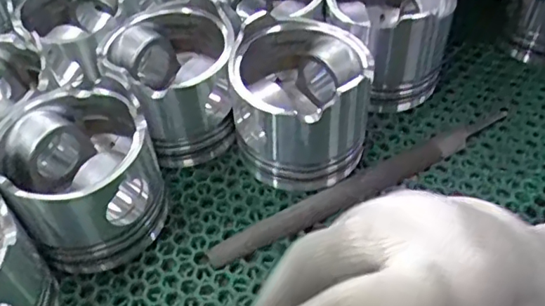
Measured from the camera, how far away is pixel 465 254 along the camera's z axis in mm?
155

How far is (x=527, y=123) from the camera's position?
42.1 cm

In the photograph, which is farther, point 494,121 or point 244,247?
point 494,121

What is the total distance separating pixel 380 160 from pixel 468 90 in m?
0.10

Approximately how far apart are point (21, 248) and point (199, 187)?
124mm

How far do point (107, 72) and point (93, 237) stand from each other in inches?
4.02

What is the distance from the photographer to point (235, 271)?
349 millimetres

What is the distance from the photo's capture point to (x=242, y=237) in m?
0.36

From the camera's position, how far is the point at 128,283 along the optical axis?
346mm

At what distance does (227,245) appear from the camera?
35.8 centimetres

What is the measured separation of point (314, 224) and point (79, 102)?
0.565 ft

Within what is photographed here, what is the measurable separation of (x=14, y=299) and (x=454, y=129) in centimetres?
31.2

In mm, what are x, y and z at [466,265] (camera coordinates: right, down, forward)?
(53, 31, 152)

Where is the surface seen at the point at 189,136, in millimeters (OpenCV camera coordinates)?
(-60, -12, 403)

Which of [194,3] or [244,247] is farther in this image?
[194,3]

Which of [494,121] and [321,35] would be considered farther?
[494,121]

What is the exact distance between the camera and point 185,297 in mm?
338

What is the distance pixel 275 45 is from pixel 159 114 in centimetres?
9.6

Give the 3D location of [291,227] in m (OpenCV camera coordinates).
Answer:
(0.013, 0.048, 0.364)

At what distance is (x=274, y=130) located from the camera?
13.91 inches

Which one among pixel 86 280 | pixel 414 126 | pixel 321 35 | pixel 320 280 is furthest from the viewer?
pixel 414 126

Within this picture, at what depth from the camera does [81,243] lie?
0.34 m

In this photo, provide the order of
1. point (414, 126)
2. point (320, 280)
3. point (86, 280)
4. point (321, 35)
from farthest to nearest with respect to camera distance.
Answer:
point (414, 126)
point (321, 35)
point (86, 280)
point (320, 280)
